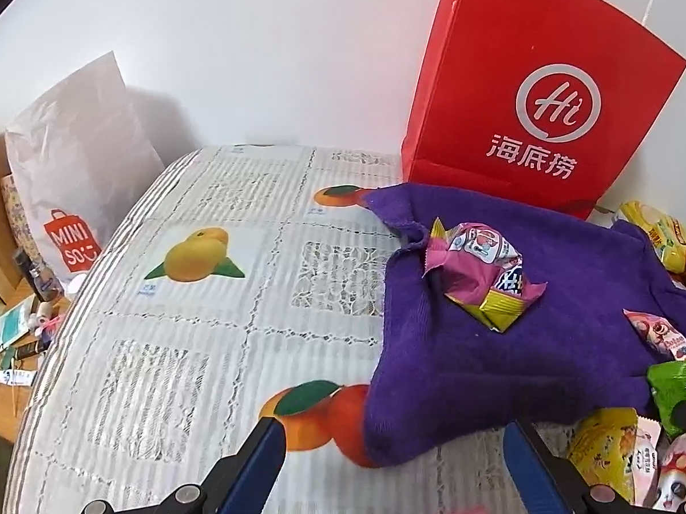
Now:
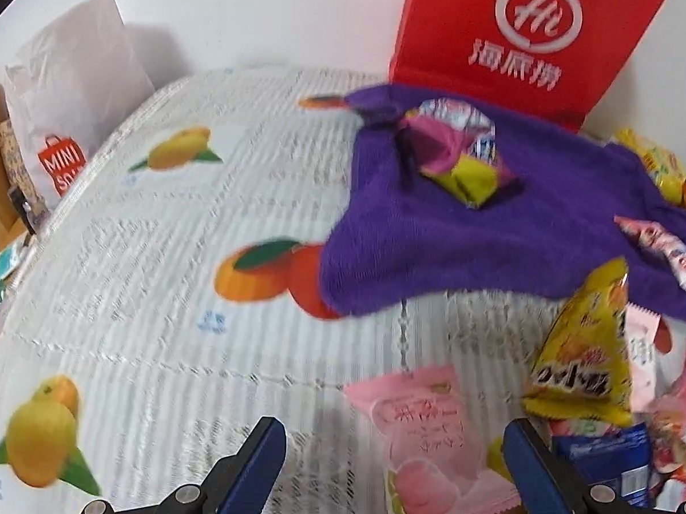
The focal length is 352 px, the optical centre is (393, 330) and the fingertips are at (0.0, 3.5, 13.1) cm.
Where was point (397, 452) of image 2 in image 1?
out of view
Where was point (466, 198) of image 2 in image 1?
[491, 325]
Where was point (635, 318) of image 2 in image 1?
[642, 429]
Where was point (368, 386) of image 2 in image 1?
out of view
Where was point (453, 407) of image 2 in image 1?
out of view
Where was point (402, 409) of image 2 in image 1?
out of view
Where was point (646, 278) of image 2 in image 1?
[652, 381]
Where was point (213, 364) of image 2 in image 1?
[270, 513]
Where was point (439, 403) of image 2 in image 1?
out of view
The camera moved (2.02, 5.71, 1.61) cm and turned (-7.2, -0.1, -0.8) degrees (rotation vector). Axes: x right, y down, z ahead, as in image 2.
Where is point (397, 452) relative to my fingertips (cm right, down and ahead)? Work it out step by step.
Match in image 1: out of view, so can't triangulate
Depth by eye ≈ 12.7 cm
Right of the camera ≈ 0.2 cm
Down from the camera ≈ 4.6 cm
Offset = (right, down, depth) − fingertips = (0.2, 4.6, 12.7) − (0.0, 3.5, 13.1) = (0.2, 1.1, -0.4) cm
Would the fingertips close on that exact spot? yes
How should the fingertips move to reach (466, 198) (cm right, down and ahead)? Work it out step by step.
Match in image 1: (491, 325)
Lens distortion: too large to triangulate
Depth by eye ≈ 22.3 cm
Right of the camera ≈ 4.9 cm
Down from the camera ≈ -8.9 cm
Offset = (right, down, depth) − fingertips = (4.9, -8.9, 22.3) − (0.0, 3.5, 13.1) = (4.9, -12.4, 9.2) cm
Would the fingertips close on that exact spot? no
